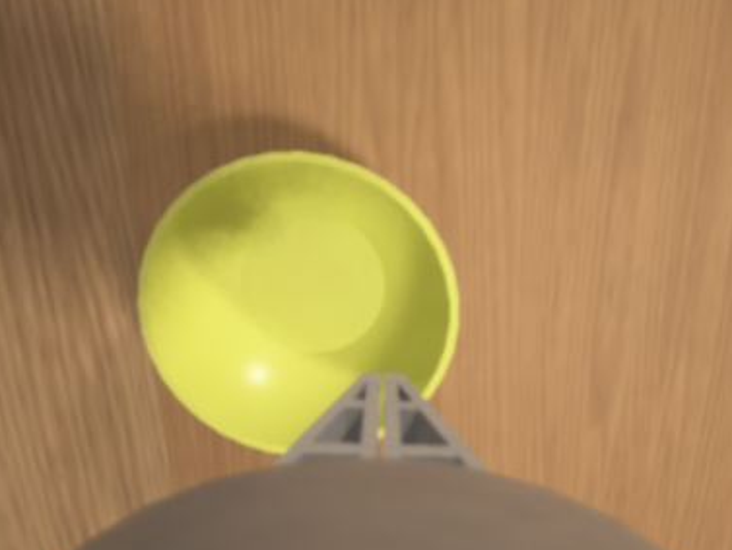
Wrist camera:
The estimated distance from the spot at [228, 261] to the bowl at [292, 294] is 3.0 cm.
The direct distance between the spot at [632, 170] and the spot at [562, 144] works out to 3.0 cm.
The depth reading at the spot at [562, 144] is 21.7 cm.
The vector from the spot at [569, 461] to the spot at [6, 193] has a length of 27.6 cm.
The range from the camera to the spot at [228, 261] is 23.0 cm.
